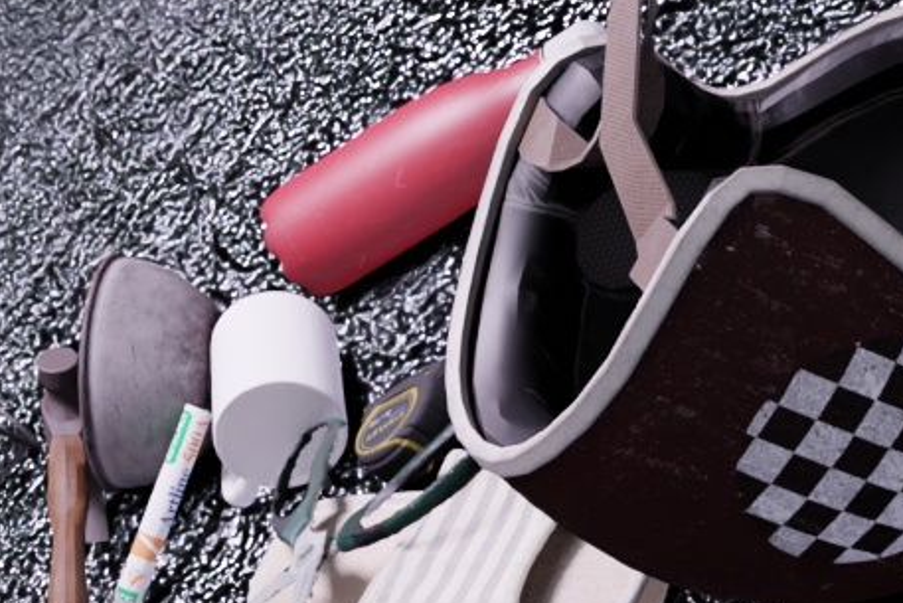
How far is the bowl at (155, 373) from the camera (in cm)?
109.9
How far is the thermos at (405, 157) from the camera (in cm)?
106.3
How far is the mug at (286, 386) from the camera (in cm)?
103.8
